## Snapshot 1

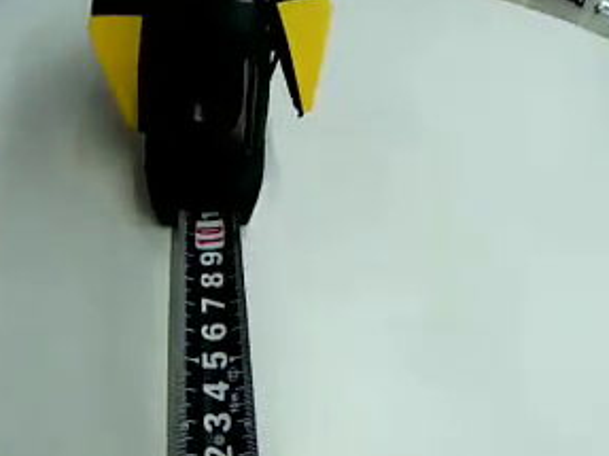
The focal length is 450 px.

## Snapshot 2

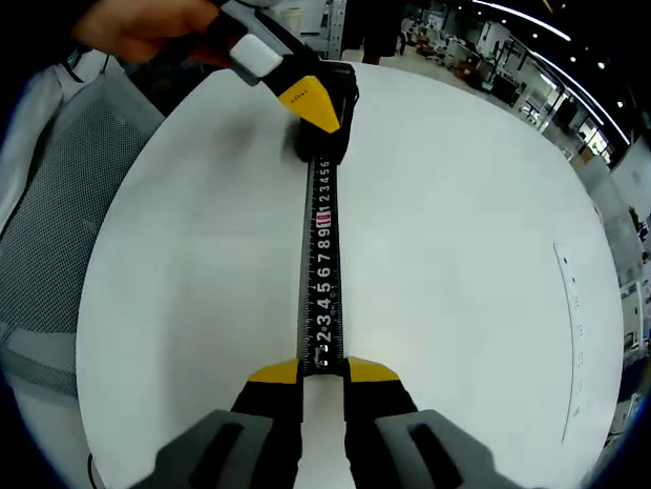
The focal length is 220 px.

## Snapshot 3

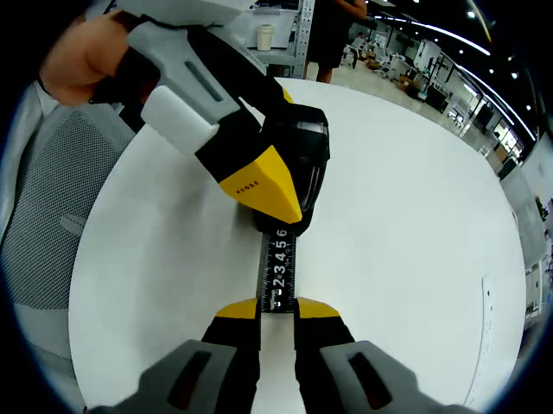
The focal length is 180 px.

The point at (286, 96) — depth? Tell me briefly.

13.5 centimetres.

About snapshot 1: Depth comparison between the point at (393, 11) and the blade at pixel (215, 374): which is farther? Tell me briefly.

The point at (393, 11) is further away.

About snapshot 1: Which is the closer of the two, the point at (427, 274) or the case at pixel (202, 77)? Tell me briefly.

Going with the case at pixel (202, 77).

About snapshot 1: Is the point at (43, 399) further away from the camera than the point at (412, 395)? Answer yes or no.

no

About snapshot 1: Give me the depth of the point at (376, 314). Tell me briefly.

Its depth is about 16.7 centimetres.

